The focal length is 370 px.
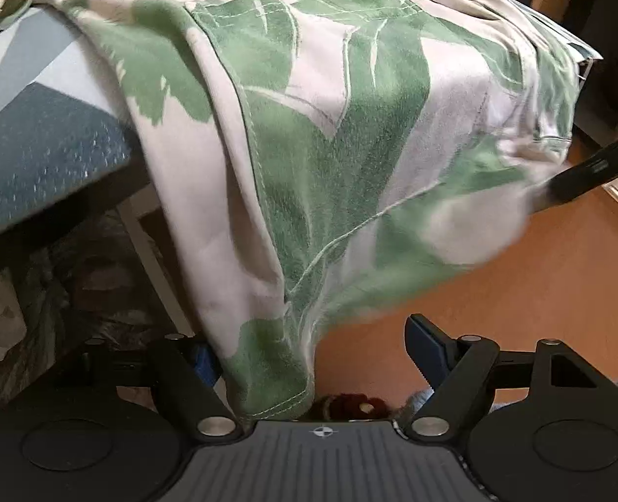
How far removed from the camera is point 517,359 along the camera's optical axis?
3.37 inches

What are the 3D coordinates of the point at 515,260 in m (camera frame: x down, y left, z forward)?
(0.039, -0.710, 1.121)

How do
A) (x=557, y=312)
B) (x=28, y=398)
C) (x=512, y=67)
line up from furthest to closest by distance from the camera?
(x=557, y=312) > (x=512, y=67) > (x=28, y=398)

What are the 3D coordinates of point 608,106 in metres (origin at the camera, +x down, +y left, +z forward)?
(-0.998, -2.130, 1.800)

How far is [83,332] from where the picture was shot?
21.22 inches

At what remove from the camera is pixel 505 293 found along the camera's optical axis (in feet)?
3.37

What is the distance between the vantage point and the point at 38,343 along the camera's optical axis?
0.47 meters

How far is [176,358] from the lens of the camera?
8.8cm

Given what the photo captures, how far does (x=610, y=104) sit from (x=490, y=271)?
2.04m

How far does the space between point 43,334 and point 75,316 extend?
0.07 meters

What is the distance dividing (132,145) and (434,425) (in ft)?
0.33

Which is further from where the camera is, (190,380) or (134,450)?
(190,380)

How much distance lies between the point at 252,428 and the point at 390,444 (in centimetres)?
2.5

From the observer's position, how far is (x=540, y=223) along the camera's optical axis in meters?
1.27

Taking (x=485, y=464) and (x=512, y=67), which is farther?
(x=512, y=67)

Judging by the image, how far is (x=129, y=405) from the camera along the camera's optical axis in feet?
0.21

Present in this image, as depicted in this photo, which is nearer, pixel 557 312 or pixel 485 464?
pixel 485 464

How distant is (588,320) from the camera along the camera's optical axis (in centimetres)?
102.0

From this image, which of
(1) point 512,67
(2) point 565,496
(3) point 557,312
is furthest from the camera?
(3) point 557,312

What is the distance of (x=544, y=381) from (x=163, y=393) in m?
0.09

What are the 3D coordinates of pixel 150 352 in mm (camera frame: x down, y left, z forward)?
(28, 43, 90)

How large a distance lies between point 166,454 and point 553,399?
0.08 metres

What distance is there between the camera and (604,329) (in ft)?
3.31
